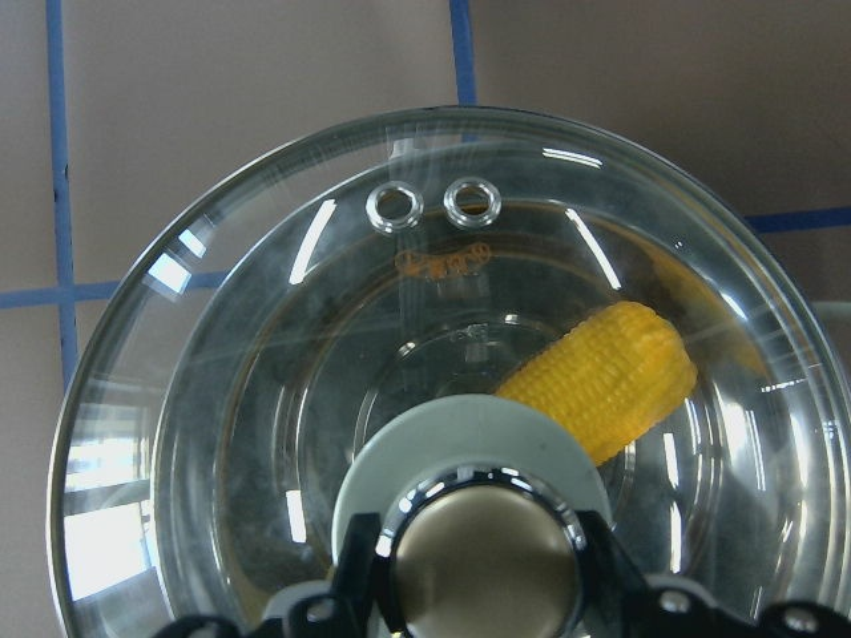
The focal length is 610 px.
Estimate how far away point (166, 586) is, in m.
0.217
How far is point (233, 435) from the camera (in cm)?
24.1
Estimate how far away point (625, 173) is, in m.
0.214
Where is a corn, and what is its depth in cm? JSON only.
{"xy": [616, 375], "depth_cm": 23.8}
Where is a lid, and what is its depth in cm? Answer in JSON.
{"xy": [391, 259], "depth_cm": 24.7}
